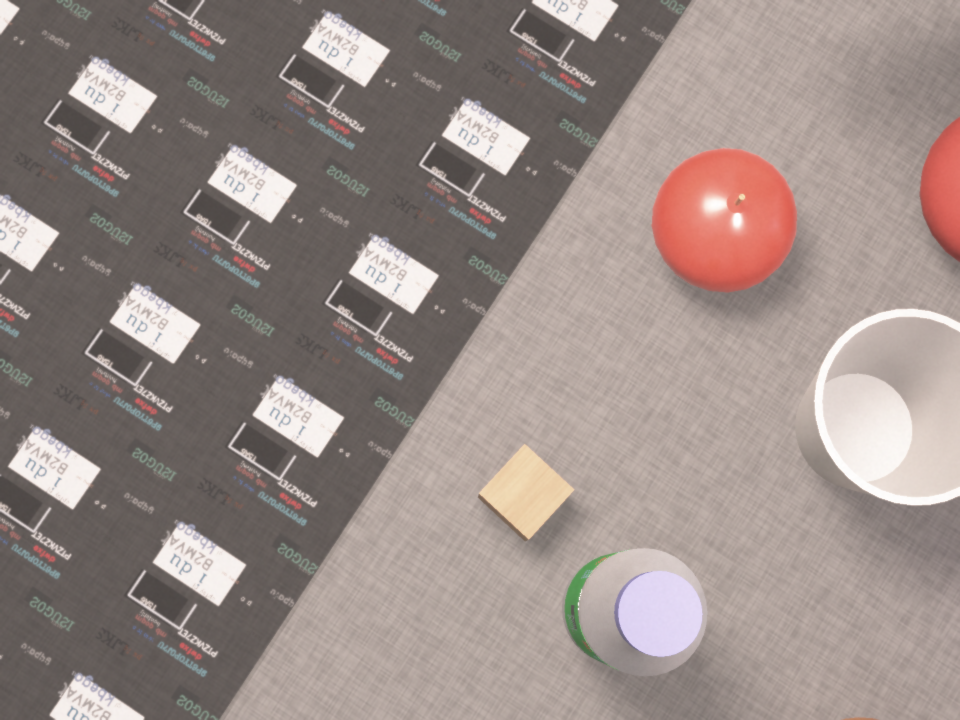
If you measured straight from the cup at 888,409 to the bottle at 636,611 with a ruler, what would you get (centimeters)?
Roughly 20.8 centimeters
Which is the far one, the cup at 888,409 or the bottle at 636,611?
The cup
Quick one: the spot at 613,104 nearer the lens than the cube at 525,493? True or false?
False
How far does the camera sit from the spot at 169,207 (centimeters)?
Roughly 141.5 centimeters
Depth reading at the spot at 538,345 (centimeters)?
Roughly 66.5 centimeters
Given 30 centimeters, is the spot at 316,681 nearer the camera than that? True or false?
False
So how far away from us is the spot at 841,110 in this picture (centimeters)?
Roughly 68.6 centimeters
